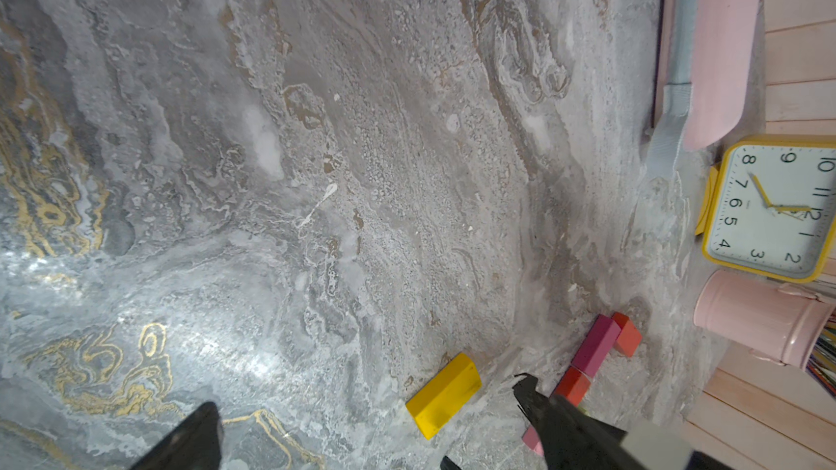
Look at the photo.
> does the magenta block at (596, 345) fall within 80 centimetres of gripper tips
Yep
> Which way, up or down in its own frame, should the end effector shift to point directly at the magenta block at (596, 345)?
Down
